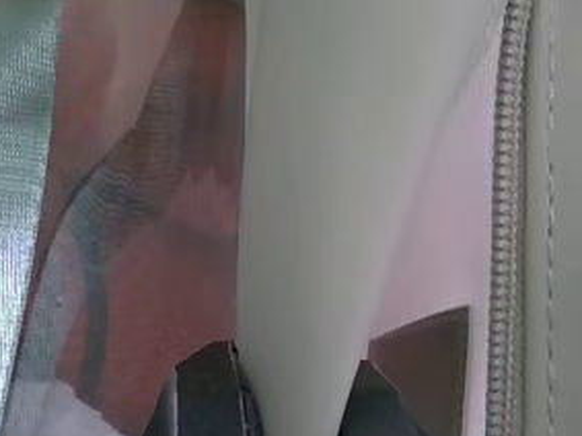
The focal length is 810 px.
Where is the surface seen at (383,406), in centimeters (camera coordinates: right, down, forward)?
(0.8, 1.6, 7.0)

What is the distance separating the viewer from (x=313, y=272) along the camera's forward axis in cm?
7.1

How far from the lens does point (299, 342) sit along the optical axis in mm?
70

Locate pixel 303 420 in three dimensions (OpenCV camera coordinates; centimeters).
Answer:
(0.1, 1.7, 6.9)

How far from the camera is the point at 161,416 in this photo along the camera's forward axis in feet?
0.221

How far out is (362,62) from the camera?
71mm

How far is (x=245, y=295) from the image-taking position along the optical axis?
74 millimetres

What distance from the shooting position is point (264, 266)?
0.239 feet

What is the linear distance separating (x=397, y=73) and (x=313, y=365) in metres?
0.025

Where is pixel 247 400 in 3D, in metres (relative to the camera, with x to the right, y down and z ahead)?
(-0.004, 0.016, 0.070)

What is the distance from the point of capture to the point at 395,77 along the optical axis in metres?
0.071

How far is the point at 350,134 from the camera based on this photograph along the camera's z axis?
0.232 ft

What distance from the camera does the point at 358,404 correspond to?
0.230 ft
